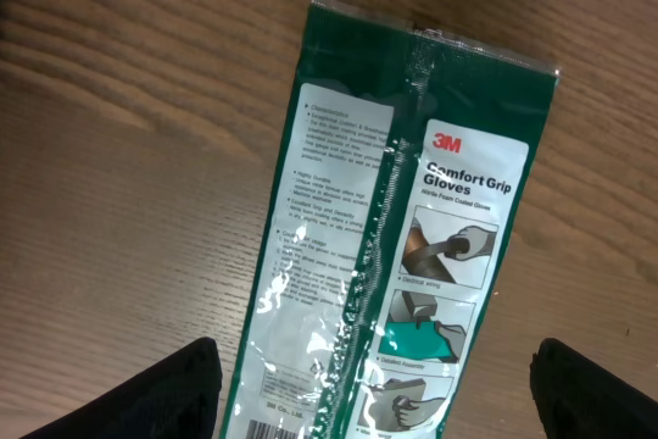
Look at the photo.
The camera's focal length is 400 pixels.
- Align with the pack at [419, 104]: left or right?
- right
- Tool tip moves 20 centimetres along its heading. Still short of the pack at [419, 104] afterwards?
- no
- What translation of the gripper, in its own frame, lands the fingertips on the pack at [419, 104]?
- right 2.4 centimetres / up 3.4 centimetres / forward 14.7 centimetres
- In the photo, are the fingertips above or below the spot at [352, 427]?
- above
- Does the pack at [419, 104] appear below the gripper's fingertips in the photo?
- no
